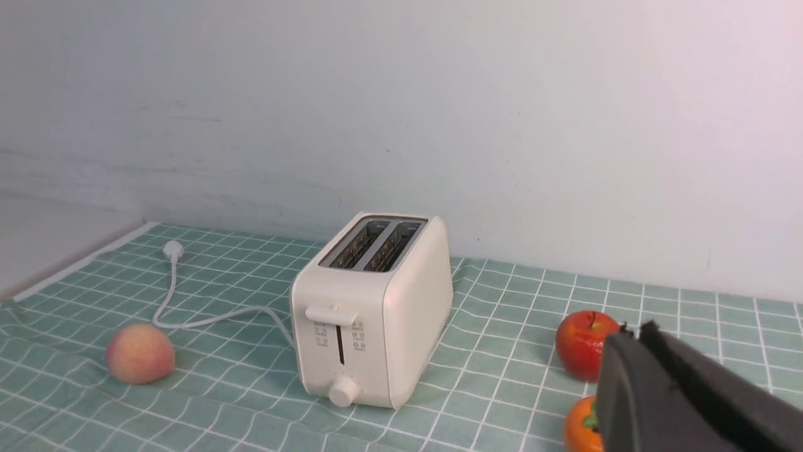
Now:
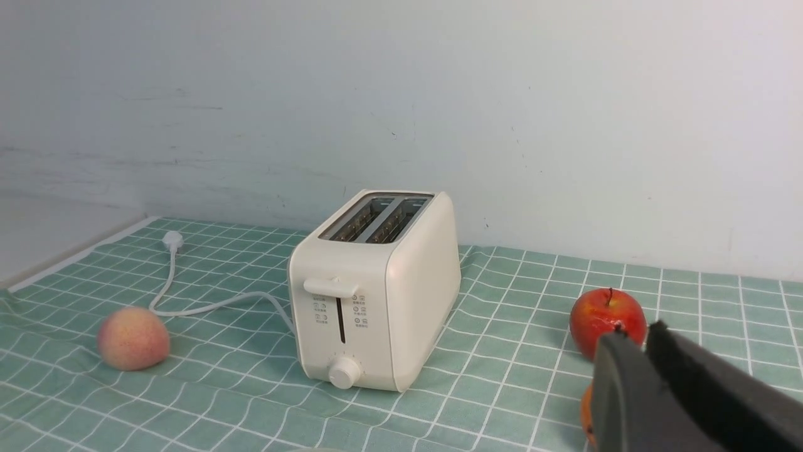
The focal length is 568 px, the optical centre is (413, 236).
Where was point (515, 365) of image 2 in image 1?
[504, 382]
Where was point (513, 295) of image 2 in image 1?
[503, 310]
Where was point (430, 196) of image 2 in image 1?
[424, 220]
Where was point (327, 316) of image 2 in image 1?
[327, 340]
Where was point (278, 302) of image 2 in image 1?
[277, 316]
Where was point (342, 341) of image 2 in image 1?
[342, 363]
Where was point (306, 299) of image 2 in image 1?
[307, 323]
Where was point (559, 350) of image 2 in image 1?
[546, 367]
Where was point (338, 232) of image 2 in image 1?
[336, 258]
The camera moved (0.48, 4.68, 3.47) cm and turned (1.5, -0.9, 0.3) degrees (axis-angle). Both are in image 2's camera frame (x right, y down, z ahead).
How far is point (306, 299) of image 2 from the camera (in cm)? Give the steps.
Same point in image 1: (307, 323)
Lens distortion: small
Without the rotation = (307, 323) rotated by (-1.5, 0.9, -0.3) degrees = (316, 339)
Shift in y = 339 - 299 = 40 px
Pixels from centre = 339 - 236 = 103 px
Depth = (focal length * move down - pixels from centre * move ahead) / shift = (568 * 4.68 - 103 * 3.47) / 40 = (2658.24 - 357.41) / 40 = 2300.83 / 40 = 57.5 cm
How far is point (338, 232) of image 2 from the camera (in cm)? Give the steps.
Same point in image 1: (336, 258)
Lens distortion: small
Without the rotation = (336, 258) rotated by (-1.5, 0.9, -0.3) degrees = (345, 273)
Shift in y = 273 - 232 = 41 px
Pixels from centre = 273 - 236 = 37 px
Depth = (focal length * move down - pixels from centre * move ahead) / shift = (568 * 4.68 - 37 * 3.47) / 41 = (2658.24 - 128.39) / 41 = 2529.85 / 41 = 61.7 cm
